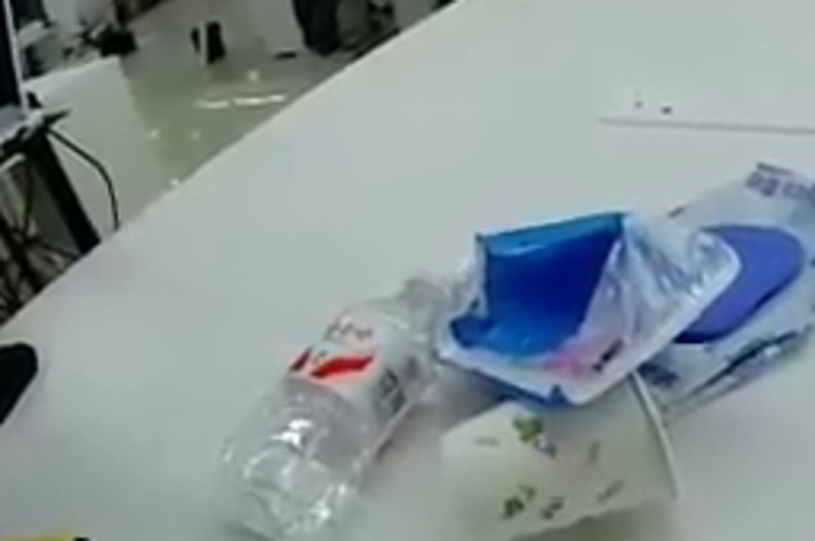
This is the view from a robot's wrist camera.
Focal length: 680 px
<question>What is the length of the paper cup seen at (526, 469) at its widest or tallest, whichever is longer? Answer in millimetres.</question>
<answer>82 millimetres.</answer>
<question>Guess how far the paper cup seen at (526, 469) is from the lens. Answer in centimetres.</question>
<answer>24 centimetres, roughly.</answer>
